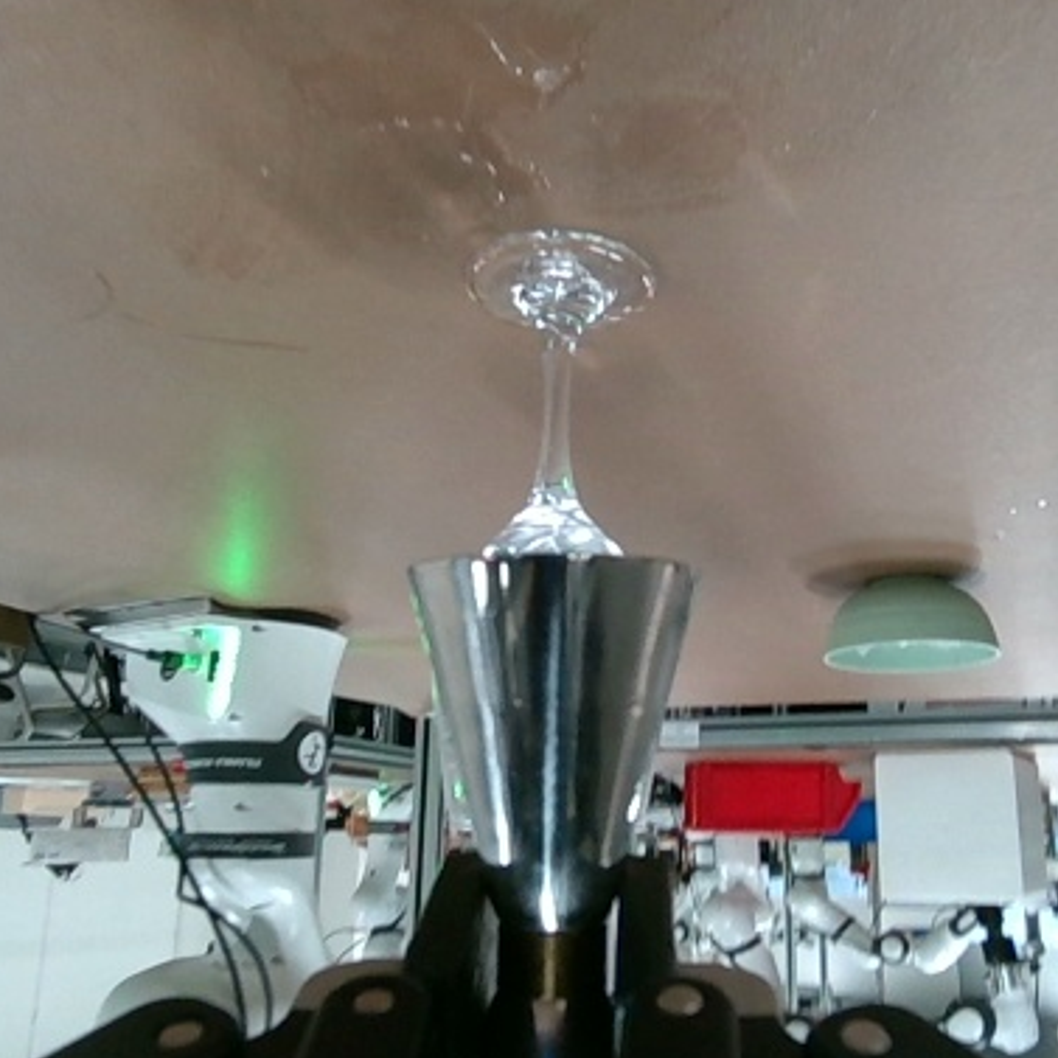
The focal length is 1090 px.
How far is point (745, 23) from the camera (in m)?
0.275
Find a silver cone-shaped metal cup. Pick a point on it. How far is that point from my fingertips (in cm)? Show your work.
Where the fingertips would meet: at (552, 959), depth ≈ 16.4 cm
Silver cone-shaped metal cup: at (551, 649), depth ≈ 13.5 cm
Ahead = object depth - fingertip depth = 13.5 - 16.4 = -2.9 cm
Right of the fingertips ≈ 0.2 cm
Down from the fingertips ≈ -5.0 cm
Straight-line distance = √(ahead² + right² + down²) = √((-2.9)² + 0.2² + (-5.0)²) = 5.8 cm
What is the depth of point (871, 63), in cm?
28.8
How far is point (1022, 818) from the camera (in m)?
2.094
